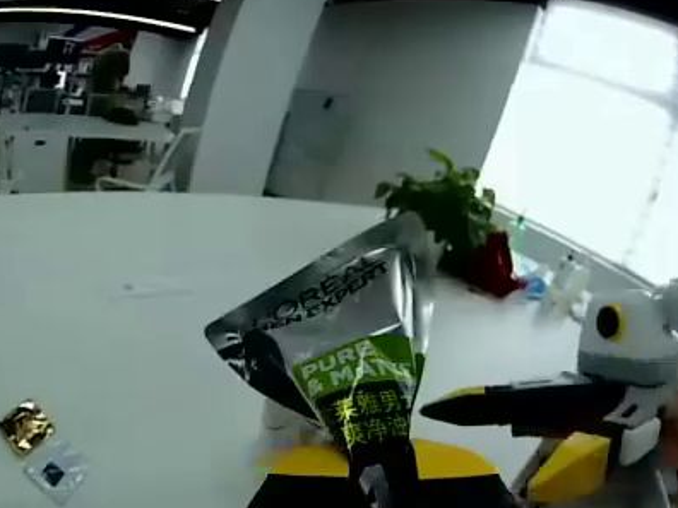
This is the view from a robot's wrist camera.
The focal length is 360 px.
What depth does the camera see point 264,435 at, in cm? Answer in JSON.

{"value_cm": 37.7}

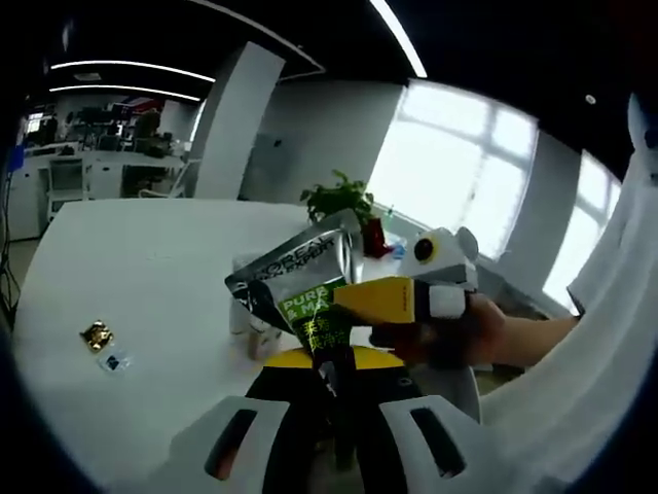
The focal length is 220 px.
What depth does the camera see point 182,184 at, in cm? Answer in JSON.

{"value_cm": 168.8}

